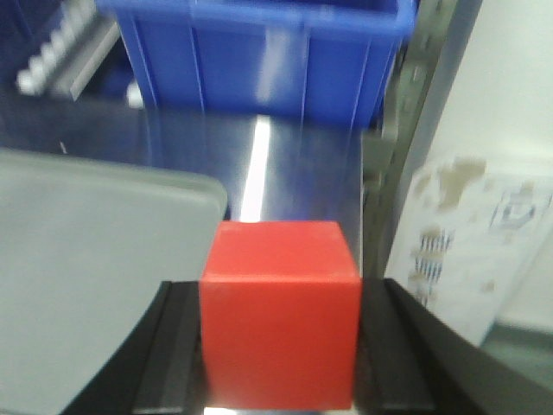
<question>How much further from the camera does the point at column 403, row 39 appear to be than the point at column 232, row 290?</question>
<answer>36.8 cm</answer>
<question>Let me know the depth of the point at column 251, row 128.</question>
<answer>54.1 cm</answer>
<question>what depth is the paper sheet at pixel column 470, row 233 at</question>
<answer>89.5 cm</answer>
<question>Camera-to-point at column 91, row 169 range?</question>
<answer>44.8 cm</answer>
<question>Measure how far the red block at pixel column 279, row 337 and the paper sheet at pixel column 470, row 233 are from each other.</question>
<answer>90.6 cm</answer>
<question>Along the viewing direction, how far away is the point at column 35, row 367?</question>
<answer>30.8 cm</answer>
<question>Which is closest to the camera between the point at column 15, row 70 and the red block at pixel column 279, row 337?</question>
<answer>the red block at pixel column 279, row 337</answer>
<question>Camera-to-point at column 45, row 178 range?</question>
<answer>44.7 cm</answer>
